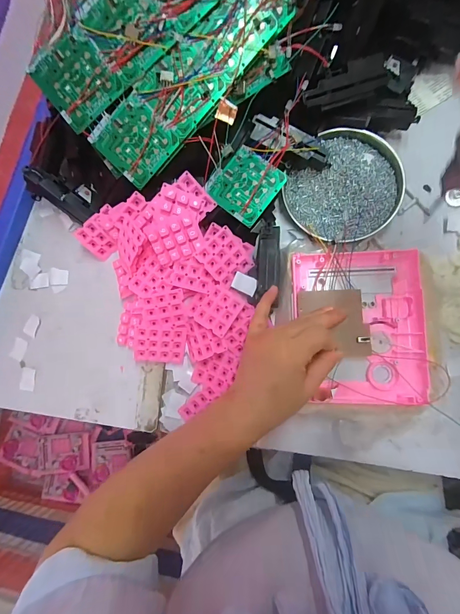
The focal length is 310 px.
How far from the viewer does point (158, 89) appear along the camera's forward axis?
319 millimetres

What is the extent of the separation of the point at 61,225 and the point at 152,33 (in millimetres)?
254

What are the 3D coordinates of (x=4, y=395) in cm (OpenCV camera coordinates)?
(-30.8, 12.1, 41.8)

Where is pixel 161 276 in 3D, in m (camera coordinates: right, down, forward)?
(-0.082, -0.037, 0.367)

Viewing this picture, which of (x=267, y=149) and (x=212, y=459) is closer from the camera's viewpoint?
(x=212, y=459)

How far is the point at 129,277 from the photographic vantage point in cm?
37.1

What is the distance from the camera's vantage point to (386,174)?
362 mm

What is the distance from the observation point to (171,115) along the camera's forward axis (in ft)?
1.079

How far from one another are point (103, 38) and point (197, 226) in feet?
0.657

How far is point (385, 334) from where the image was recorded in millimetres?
334

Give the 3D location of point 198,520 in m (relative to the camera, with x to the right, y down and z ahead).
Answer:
(-0.043, 0.289, 0.413)

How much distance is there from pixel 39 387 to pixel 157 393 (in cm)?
17.1

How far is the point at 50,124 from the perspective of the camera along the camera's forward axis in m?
0.397

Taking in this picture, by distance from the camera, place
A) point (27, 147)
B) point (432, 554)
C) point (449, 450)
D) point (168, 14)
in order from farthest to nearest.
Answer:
point (27, 147), point (449, 450), point (168, 14), point (432, 554)

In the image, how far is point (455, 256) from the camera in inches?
14.05

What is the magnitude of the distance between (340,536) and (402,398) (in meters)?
0.145

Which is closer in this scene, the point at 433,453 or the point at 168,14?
the point at 168,14

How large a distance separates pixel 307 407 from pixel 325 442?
58 millimetres

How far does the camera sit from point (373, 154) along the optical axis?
1.198 ft

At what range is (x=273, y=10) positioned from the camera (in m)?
0.305

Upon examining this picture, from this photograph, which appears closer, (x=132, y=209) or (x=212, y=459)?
(x=212, y=459)

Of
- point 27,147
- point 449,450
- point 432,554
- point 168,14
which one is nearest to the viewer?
point 432,554

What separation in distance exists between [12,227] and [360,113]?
0.475 metres
